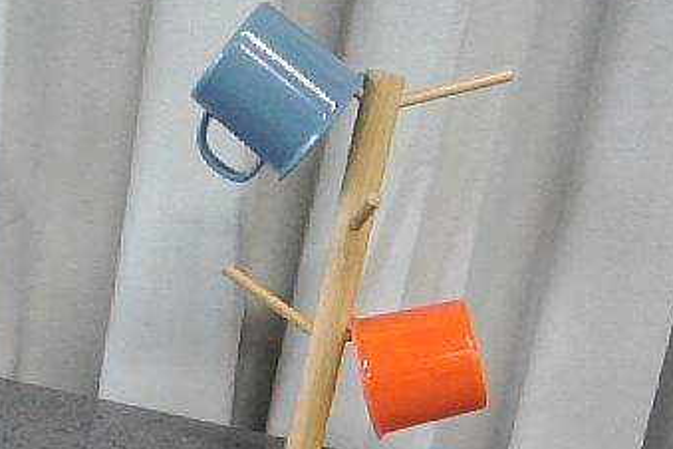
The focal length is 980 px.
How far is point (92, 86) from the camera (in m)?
0.710
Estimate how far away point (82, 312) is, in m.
0.757
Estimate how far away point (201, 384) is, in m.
0.735
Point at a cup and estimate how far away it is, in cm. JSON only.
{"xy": [276, 88], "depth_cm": 49.3}
